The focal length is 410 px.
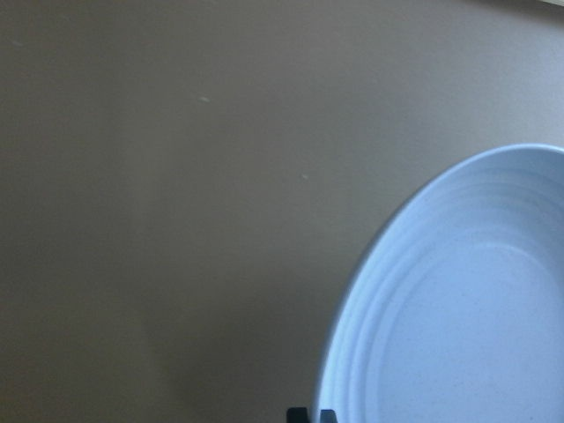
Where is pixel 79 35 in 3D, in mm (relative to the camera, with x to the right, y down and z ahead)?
(-104, -91, 209)

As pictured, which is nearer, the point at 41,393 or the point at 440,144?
the point at 41,393

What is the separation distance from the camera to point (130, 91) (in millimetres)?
216

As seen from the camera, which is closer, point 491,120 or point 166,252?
point 166,252

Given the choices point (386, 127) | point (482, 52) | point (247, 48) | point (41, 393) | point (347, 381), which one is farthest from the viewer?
point (482, 52)

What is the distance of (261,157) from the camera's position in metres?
0.24

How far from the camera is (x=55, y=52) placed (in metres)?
0.20

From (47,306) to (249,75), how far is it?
163 mm

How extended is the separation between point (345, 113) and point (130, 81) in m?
0.12

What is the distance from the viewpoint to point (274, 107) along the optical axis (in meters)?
0.24

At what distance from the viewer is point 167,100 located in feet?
0.73

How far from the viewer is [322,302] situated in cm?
24.8

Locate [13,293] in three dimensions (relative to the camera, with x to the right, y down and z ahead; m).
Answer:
(-0.130, 0.038, 0.198)

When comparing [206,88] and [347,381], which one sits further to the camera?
[206,88]

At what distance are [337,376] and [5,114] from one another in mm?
196

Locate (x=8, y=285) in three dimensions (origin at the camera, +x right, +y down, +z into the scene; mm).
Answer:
(-132, 35, 197)

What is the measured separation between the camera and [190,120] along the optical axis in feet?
0.74

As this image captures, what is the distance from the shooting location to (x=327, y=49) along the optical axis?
0.25 meters

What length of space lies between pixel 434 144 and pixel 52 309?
0.808ft

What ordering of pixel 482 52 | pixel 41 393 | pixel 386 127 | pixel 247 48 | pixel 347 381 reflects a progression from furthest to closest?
pixel 482 52 > pixel 386 127 > pixel 247 48 > pixel 41 393 > pixel 347 381

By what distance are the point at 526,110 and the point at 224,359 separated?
0.27 meters

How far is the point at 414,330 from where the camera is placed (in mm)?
181

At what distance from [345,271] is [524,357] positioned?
102mm
